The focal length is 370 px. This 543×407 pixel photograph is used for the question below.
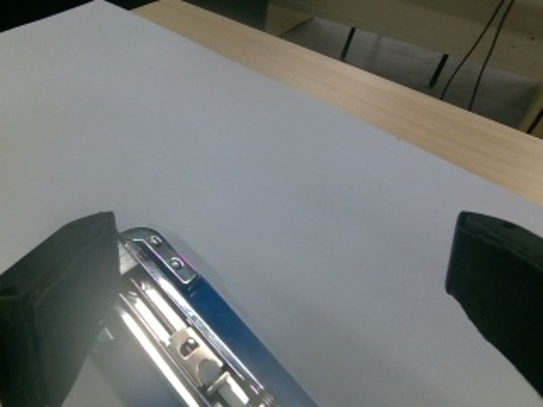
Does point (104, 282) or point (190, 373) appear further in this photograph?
point (190, 373)

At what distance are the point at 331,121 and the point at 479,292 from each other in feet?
0.666

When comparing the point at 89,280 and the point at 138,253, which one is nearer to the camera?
the point at 89,280

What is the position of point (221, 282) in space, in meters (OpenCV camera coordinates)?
(-0.025, 0.039, 0.182)

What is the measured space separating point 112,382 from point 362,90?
30.2cm

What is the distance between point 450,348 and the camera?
164 millimetres

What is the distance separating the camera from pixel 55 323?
0.062 metres

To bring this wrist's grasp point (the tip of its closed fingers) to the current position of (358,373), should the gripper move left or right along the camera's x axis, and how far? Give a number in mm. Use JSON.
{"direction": "right", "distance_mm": 34}

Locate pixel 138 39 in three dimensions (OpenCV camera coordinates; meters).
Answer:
(-0.131, -0.161, 0.354)

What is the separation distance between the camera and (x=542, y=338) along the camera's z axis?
7.1cm

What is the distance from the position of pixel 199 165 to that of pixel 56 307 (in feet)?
0.595

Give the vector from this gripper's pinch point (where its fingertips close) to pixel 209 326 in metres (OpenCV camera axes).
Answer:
(-0.027, 0.043, 0.035)

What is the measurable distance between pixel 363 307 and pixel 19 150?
0.244 m

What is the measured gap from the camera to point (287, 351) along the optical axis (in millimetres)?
161

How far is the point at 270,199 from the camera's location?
219mm

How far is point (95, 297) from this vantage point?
7.6 centimetres

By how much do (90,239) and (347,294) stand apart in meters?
0.133

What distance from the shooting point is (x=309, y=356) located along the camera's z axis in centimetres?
16.0

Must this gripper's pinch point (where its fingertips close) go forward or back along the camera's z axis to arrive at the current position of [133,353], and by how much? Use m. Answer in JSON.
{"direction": "forward", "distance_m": 0.028}

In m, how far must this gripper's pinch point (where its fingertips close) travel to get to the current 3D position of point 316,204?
0.108

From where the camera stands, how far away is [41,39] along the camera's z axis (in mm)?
355

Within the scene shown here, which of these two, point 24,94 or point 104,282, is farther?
point 24,94

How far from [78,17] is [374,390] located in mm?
446

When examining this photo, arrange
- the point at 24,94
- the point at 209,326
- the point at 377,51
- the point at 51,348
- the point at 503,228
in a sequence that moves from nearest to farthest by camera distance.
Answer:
the point at 51,348
the point at 503,228
the point at 209,326
the point at 24,94
the point at 377,51

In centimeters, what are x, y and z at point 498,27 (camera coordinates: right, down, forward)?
(64.4, -50.1, 108.4)

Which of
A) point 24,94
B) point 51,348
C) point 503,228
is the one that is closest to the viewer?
point 51,348

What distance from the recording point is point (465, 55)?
1.175 meters
